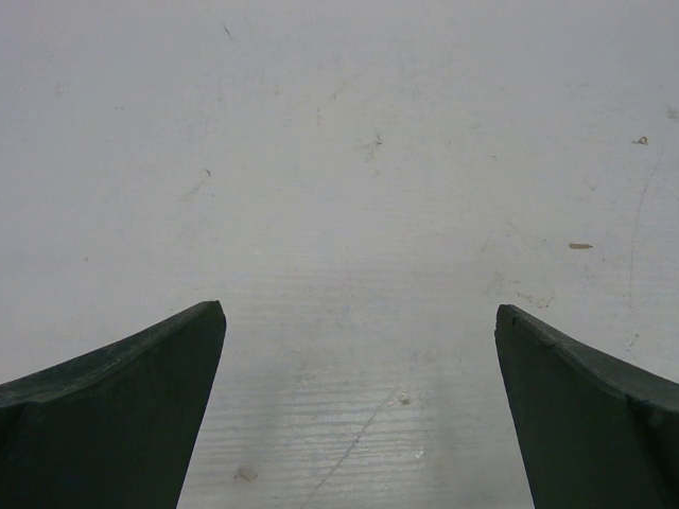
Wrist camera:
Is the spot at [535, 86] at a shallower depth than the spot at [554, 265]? no
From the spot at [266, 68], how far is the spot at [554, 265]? That's roughly 20.8 centimetres.
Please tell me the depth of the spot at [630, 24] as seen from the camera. Around 31.5 centimetres.
